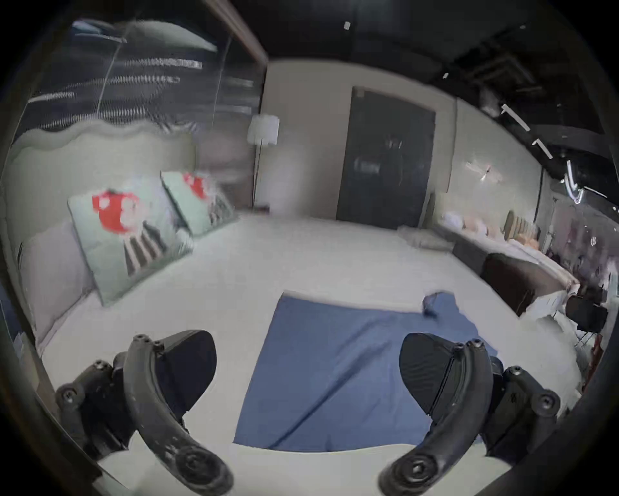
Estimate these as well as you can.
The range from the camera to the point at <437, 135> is 2174 mm.
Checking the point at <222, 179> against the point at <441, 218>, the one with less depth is the point at <222, 179>.
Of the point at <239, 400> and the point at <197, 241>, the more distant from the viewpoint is the point at <197, 241>.
